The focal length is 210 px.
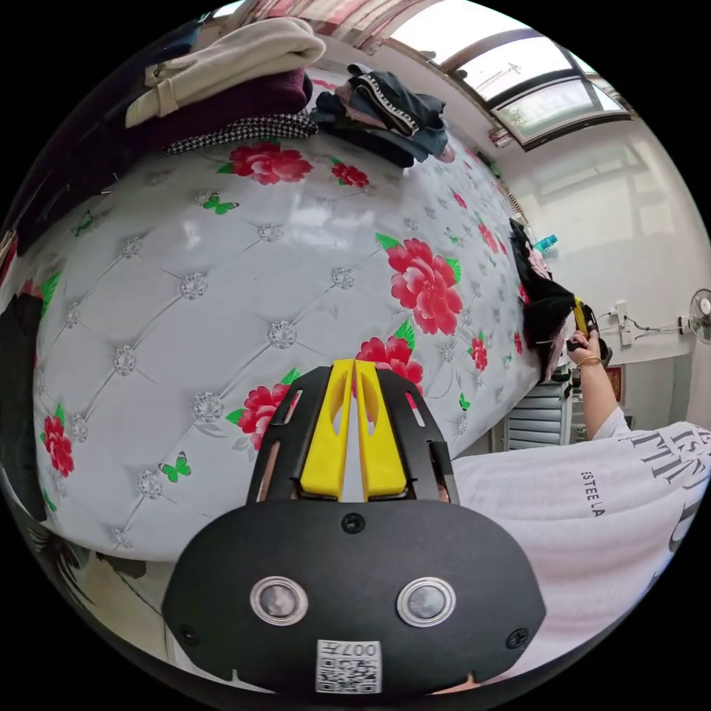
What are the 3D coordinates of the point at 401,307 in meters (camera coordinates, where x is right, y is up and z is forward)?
(0.073, 0.092, 0.342)

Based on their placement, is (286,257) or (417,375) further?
(417,375)

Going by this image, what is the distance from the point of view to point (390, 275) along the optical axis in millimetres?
340

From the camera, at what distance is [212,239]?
0.21 meters

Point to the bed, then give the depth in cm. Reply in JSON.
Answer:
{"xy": [244, 289], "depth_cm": 22.6}

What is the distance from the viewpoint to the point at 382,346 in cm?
31.3

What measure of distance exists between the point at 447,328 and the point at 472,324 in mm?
103

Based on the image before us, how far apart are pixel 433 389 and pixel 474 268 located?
0.40 m

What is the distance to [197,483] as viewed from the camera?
169mm

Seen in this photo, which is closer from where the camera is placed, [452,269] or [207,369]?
[207,369]

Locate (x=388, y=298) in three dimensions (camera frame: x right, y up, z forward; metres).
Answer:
(0.049, 0.103, 0.331)

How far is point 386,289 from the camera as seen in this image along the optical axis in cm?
33.1

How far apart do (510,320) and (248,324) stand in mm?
754

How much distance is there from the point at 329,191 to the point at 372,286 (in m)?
0.20

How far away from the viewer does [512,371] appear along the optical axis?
0.55 metres

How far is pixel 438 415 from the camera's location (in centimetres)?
35.5

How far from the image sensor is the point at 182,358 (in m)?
0.18

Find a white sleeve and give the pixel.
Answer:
(592,512)

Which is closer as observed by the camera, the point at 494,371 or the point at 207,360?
the point at 207,360

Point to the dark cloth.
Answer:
(544, 310)
